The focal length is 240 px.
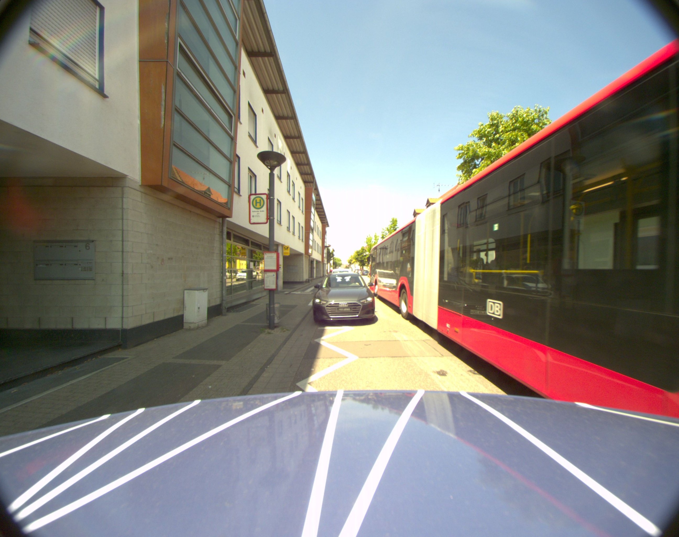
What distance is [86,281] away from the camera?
4265 millimetres

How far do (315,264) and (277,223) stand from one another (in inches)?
811

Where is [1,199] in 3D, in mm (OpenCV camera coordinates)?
(-6104, -1289, 4286)

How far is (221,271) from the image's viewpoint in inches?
294

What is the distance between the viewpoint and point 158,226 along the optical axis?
5.12 meters

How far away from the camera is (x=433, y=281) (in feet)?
16.1

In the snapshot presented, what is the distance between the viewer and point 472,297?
11.0ft

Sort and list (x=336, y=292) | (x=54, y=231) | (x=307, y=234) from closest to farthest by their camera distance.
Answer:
1. (x=54, y=231)
2. (x=336, y=292)
3. (x=307, y=234)

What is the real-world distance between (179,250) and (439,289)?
601 cm

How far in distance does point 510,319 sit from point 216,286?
752 cm

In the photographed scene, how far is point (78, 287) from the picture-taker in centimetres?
429

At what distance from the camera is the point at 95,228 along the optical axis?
4267mm

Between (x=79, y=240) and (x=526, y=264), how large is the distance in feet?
29.5

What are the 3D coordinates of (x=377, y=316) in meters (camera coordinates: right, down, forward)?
(1.27, 1.58, 8.33)

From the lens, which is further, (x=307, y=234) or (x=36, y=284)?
(x=307, y=234)

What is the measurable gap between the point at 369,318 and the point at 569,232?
4551 mm

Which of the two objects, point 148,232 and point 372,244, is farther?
point 372,244

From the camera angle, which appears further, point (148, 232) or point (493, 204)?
point (148, 232)

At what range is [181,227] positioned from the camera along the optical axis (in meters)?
5.86

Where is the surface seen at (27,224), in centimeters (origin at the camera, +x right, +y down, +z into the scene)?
(-563, -84, 428)

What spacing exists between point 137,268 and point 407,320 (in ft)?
20.9

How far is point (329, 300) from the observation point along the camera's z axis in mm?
6517

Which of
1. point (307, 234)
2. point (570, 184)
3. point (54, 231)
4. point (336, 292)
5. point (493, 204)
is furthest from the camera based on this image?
point (307, 234)
